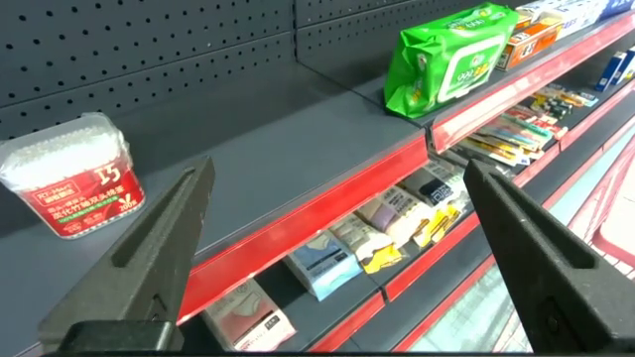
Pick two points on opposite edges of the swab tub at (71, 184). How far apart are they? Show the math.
Actual span ≈ 10.0 cm
Endpoints: (51, 127), (89, 232)
Apparent span = √((89 − 51)² + (232 − 127)²) = 112 px
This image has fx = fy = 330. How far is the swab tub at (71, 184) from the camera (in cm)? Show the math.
Distance from the camera = focal length × actual span ÷ apparent span = 330 × 10.0 ÷ 112 = 29.5 cm
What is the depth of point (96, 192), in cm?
29.3
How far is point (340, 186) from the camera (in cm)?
36.2
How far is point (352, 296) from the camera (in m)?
0.703
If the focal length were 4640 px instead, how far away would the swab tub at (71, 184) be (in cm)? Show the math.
Distance from the camera = focal length × actual span ÷ apparent span = 4640 × 10.0 ÷ 112 = 414.3 cm
